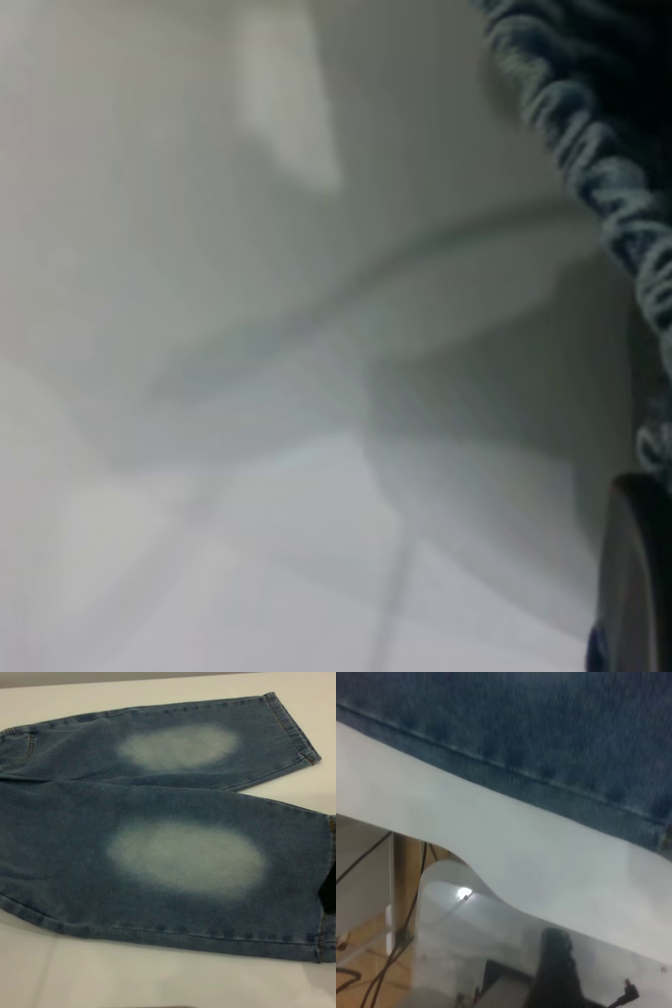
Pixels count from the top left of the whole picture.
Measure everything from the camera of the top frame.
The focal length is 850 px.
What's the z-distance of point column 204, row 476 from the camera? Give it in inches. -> 7.4 in
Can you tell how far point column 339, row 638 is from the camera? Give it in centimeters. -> 20.8 cm
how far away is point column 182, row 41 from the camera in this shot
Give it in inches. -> 6.7 in
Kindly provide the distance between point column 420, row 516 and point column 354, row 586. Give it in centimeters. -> 2.3 cm
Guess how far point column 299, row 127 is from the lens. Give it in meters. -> 0.178 m
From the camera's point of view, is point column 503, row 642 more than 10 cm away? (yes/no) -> Yes
